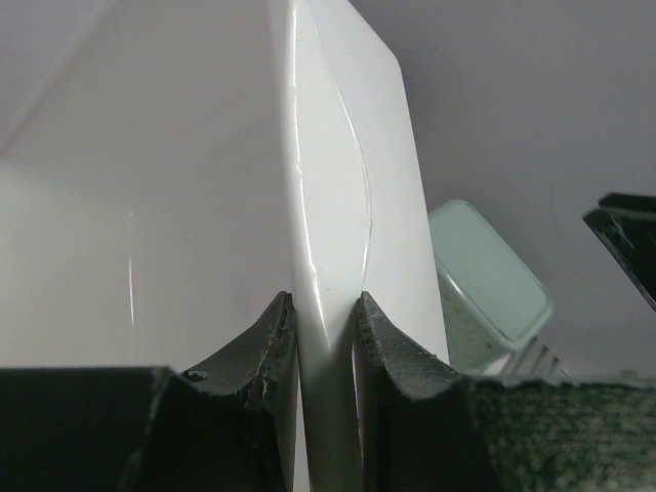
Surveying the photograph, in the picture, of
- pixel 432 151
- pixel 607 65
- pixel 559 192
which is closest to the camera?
pixel 607 65

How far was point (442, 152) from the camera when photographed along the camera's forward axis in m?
0.72

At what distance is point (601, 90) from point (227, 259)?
53.7 centimetres

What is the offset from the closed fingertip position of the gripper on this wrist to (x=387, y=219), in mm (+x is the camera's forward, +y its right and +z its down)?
(25, 26, -31)

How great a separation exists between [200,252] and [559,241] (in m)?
0.61

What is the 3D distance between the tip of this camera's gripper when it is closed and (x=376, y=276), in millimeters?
21

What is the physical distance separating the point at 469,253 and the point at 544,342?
1.085ft

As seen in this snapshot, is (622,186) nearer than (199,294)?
No

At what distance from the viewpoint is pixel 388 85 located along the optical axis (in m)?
0.21

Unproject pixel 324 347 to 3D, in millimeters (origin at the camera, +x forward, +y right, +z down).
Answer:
(118, -1, 29)

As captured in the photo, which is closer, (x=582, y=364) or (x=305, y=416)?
(x=305, y=416)

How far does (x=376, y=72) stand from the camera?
20.1 cm

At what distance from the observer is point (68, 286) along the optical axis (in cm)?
28.3

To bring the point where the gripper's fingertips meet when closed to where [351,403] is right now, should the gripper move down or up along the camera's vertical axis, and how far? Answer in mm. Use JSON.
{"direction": "down", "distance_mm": 26}

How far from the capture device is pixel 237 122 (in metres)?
0.27

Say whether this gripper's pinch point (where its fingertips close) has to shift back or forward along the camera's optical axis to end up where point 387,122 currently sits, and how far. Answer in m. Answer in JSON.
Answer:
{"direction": "forward", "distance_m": 0.050}

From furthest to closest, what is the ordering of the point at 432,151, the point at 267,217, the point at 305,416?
the point at 432,151 > the point at 267,217 > the point at 305,416

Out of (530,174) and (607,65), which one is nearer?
(607,65)

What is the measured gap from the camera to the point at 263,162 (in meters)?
0.27

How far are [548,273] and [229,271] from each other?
2.073 feet

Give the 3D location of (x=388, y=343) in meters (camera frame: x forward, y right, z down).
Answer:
(0.093, 0.014, 0.022)

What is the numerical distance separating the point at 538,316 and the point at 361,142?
54.8cm

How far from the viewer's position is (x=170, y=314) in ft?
0.90

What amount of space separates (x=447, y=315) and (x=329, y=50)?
0.50m

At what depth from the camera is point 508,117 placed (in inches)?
24.16

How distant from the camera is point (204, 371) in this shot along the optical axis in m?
0.08

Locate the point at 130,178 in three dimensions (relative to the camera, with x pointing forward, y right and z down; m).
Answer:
(0.297, -0.147, -0.053)
